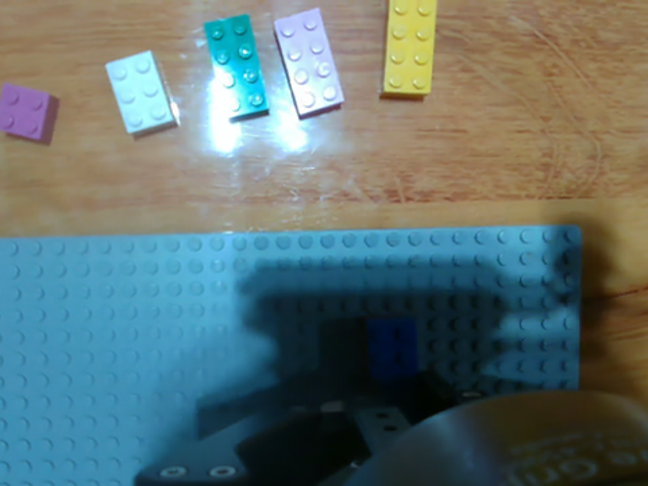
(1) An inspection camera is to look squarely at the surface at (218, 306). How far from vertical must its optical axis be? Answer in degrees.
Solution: 1 deg.
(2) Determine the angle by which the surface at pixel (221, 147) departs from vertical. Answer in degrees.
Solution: 90 deg.
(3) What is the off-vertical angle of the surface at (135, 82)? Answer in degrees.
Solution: 85 deg.
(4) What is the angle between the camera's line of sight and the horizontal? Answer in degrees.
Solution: 84 deg.
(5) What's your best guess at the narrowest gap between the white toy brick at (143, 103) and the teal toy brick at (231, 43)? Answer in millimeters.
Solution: 17 mm.
